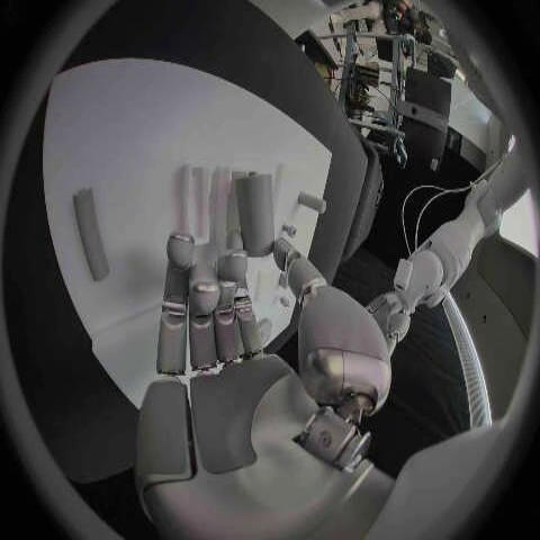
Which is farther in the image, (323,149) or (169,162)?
(323,149)

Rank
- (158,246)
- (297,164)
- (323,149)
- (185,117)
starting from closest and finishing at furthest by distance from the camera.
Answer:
(185,117) → (158,246) → (297,164) → (323,149)

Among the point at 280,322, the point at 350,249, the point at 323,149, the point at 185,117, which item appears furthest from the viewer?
the point at 350,249

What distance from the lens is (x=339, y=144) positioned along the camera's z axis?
0.275 meters

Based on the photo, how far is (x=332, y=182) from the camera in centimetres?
31.3

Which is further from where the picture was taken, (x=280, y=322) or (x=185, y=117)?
(x=280, y=322)

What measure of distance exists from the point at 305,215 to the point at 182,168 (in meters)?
0.214

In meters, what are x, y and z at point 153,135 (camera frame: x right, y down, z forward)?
(-0.081, -0.078, 0.075)

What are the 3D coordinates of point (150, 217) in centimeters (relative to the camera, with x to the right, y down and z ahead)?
(-9.3, -3.4, 9.8)

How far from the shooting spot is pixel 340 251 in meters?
0.625

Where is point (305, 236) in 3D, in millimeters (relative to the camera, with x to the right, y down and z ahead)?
(79, -53, 296)

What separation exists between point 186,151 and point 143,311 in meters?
0.124

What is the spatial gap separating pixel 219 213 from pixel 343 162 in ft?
1.162

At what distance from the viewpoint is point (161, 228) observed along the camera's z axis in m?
0.109

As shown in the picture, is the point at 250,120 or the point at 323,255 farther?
the point at 323,255

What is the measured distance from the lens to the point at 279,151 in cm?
16.6

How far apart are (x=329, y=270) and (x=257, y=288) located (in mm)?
428

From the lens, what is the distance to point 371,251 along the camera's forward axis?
108.68 inches

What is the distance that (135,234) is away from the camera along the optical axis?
9.3cm

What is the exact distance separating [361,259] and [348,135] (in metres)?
2.566

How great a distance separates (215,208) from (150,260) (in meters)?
0.071

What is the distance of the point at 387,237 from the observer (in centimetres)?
251.5

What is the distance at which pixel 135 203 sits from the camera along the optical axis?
0.085 metres
